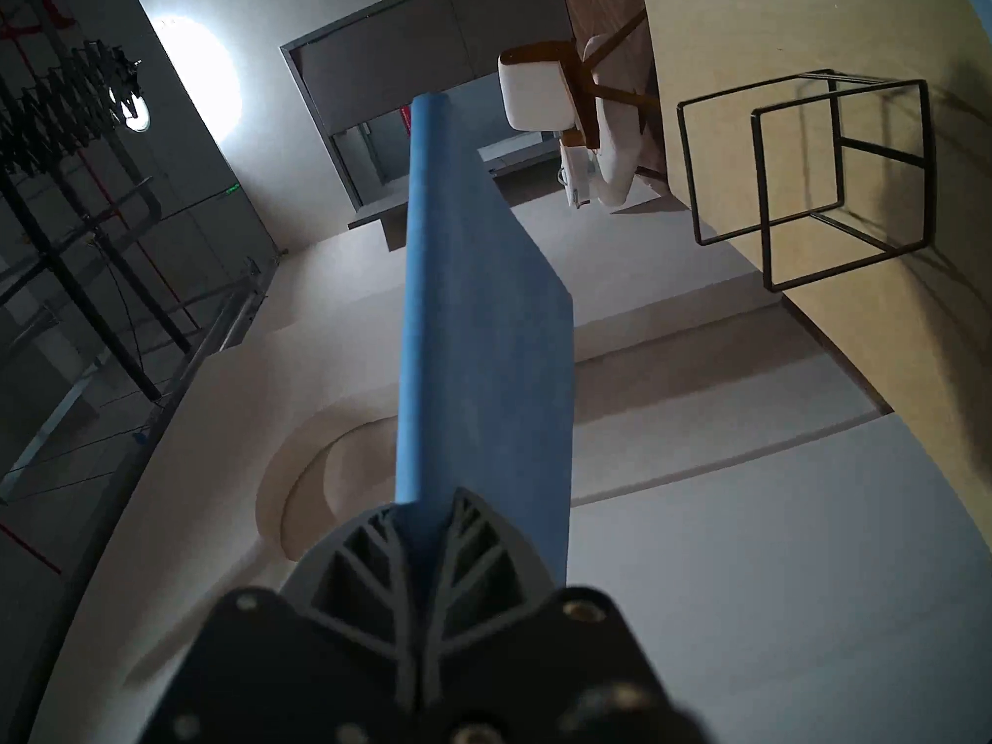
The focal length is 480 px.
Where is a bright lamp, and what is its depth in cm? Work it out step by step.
Location: (198, 66)
Endpoints: (177, 15), (236, 125)
Apparent size = √((236 − 177)² + (125 − 15)²) = 125 px
True size ≈ 94.9 cm
Depth = focal length × true size / apparent size = 480 × 94.9 / 125 = 364.4 cm
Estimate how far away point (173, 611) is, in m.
1.55
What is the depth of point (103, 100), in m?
1.52
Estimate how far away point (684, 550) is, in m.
1.11
